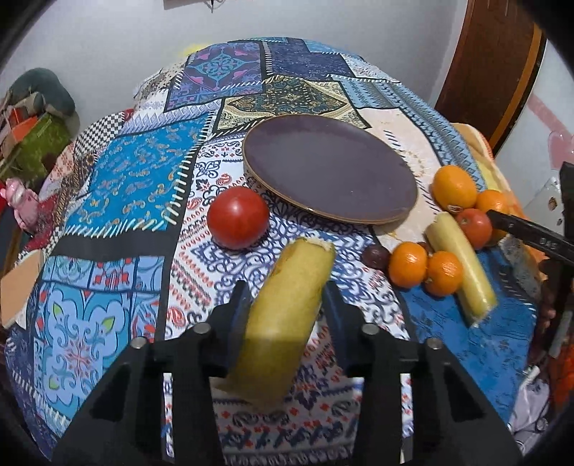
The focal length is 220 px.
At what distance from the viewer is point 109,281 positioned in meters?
0.142

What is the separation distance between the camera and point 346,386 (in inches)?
4.06

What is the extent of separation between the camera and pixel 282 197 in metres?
0.169

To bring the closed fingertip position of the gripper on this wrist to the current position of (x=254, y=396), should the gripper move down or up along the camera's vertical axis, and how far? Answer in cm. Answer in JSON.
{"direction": "down", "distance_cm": 4.2}

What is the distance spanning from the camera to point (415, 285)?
0.469ft

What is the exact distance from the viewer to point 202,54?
1.248 ft

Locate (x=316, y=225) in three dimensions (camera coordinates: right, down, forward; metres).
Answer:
(0.024, -0.005, 0.182)

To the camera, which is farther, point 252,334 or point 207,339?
point 252,334

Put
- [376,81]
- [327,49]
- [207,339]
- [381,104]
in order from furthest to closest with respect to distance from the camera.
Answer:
[327,49]
[376,81]
[381,104]
[207,339]

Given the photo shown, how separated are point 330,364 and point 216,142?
254mm

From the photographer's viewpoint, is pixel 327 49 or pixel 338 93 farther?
pixel 327 49

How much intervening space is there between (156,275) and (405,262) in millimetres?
183

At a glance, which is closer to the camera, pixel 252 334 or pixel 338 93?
pixel 252 334

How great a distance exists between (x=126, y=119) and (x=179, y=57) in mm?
671

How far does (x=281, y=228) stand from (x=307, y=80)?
0.372m

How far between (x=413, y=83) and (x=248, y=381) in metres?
2.333

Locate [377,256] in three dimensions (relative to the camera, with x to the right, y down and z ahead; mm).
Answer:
(68, 19, 157)

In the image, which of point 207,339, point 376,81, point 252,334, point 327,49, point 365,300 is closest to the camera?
point 207,339

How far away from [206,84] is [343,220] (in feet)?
1.385

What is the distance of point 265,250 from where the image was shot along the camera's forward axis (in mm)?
169

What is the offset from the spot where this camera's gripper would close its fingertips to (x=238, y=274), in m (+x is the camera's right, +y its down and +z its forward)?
(-0.035, -0.004, 0.024)

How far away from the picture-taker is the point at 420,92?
1.577 meters

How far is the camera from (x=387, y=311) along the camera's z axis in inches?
5.34

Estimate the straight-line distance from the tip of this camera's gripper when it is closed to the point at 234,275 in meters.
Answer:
0.045

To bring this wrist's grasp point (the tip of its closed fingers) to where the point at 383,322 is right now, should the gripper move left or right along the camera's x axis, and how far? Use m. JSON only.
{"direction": "right", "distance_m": 0.065}

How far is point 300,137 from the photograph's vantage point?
0.256m

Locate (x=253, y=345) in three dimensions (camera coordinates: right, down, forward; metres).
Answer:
(-0.016, 0.052, 0.090)
